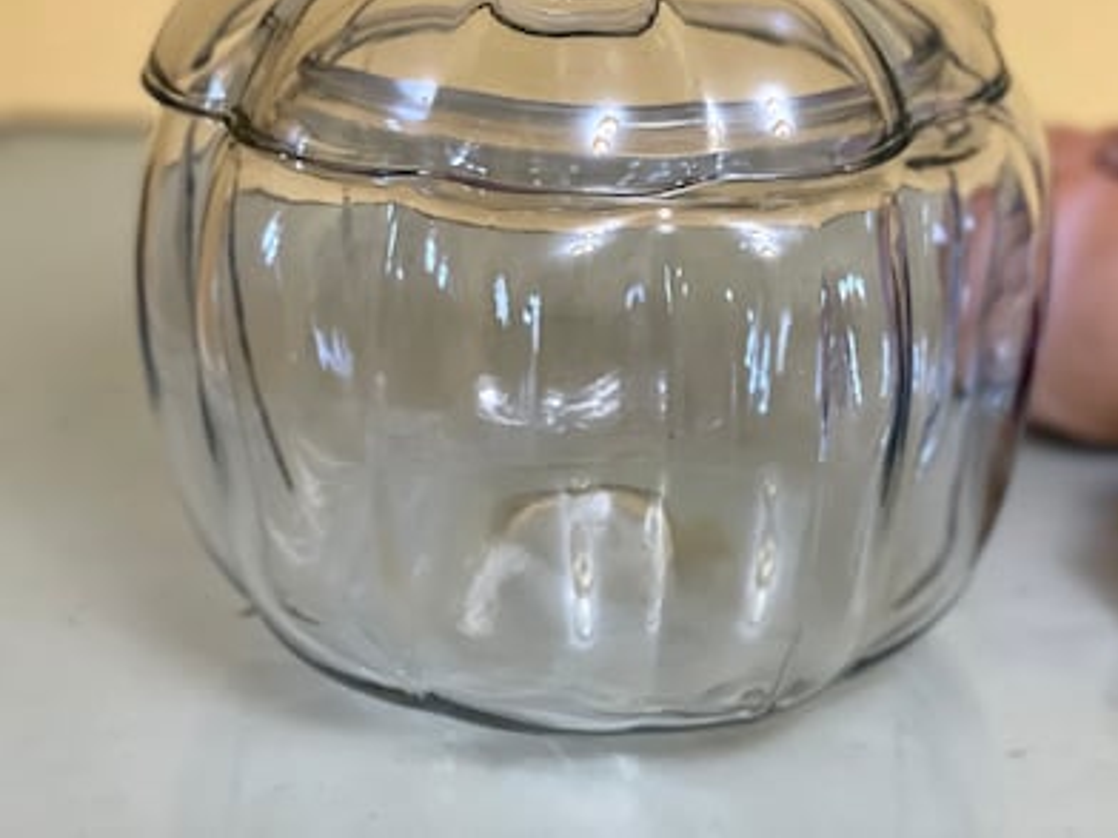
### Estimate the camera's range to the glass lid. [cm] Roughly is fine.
70 cm

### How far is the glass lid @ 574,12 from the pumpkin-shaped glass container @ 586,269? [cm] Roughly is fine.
6 cm

